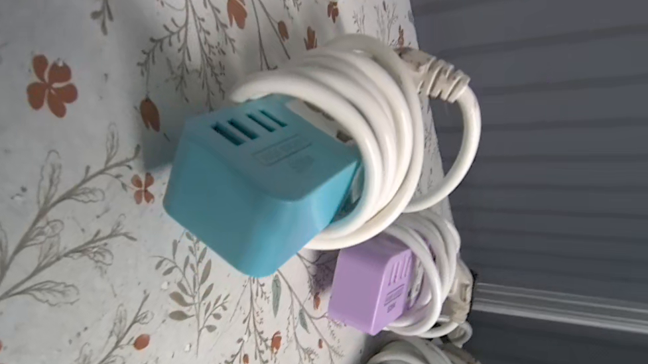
Q1. If a fog effect that thickens with distance were added to this image, which of the smooth teal power strip at (x=264, y=172) or the purple power strip at (x=379, y=262) would stay more clearly visible?
A1. the smooth teal power strip

Q2. If you crop this photo from the top edge downward, is the purple power strip at (x=379, y=262) the last of the two to be cut away, compared with the smooth teal power strip at (x=264, y=172)?
A2. yes

Q3. To crop this photo so the purple power strip at (x=379, y=262) is cut out but the smooth teal power strip at (x=264, y=172) stays in, which side should be trimmed: right or left?
A3. right

Q4. Would the smooth teal power strip at (x=264, y=172) need a longer hook than the purple power strip at (x=379, y=262) to pull it in to the camera?
A4. no

Q5. A sideways reach starts at the smooth teal power strip at (x=264, y=172) and ends at the purple power strip at (x=379, y=262). Which image direction is that, left or right?
A5. right

Q6. Cutting away the image from the top down, is the smooth teal power strip at (x=264, y=172) gone before the purple power strip at (x=379, y=262)?
A6. yes

